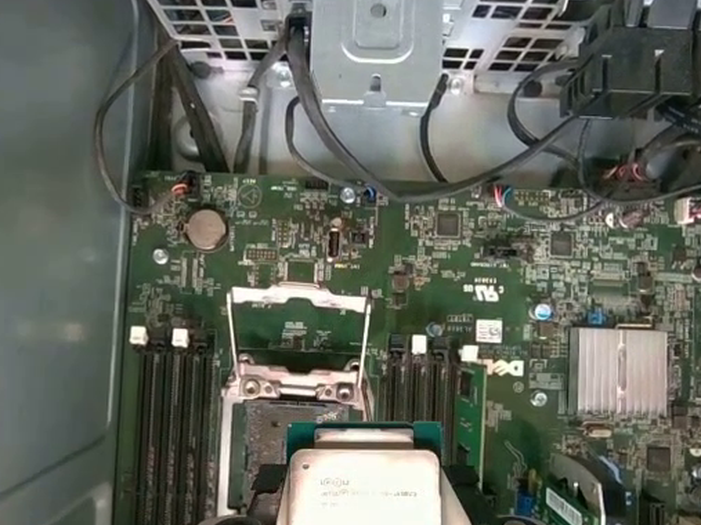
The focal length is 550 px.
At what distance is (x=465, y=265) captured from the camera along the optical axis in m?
0.281

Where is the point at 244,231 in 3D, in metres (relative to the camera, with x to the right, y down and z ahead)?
(-0.055, -0.016, 0.280)

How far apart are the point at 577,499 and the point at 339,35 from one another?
20.5 centimetres

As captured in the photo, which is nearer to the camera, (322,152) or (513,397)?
(513,397)

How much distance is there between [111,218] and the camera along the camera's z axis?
0.261 metres

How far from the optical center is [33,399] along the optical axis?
0.651 feet

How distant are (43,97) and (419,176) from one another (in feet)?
0.589

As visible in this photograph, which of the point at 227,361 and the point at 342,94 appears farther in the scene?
the point at 227,361

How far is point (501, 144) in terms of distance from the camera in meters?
0.299

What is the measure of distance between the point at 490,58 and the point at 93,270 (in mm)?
219

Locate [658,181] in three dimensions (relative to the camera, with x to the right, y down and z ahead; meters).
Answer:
(0.155, -0.041, 0.280)

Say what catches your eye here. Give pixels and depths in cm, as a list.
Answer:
- cpu cover (300,297): 27.8 cm
- finned silver heatsink (617,370): 26.8 cm

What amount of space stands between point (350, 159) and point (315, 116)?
0.026m

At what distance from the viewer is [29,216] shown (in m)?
0.193

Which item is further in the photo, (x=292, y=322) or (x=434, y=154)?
(x=434, y=154)

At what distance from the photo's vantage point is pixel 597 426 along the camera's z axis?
0.274 metres

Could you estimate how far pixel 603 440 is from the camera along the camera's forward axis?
27.6 cm

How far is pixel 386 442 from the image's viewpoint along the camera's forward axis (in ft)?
0.518
